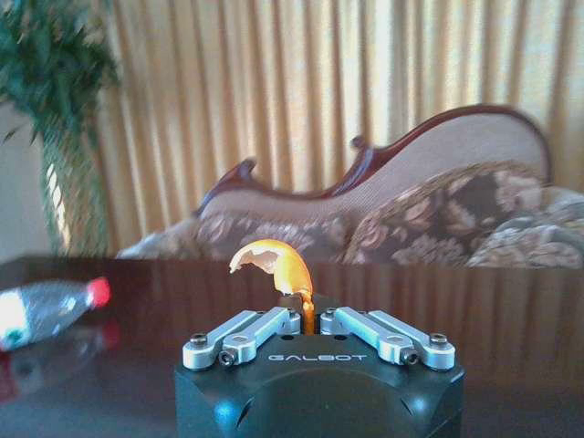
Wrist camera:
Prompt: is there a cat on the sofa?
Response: no, there's no cat

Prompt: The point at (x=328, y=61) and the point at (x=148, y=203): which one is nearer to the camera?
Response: The point at (x=328, y=61).

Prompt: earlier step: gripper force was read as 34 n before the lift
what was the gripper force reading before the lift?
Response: 34 n

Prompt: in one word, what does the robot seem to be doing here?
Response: cleaning

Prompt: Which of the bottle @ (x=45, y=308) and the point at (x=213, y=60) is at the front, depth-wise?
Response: The bottle @ (x=45, y=308).

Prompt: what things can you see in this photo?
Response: a gripper holding a curved orange peel-like piece, a clear plastic container with a red cap, a dark shiny table, a patterned sofa, curtains and a leafy plant.

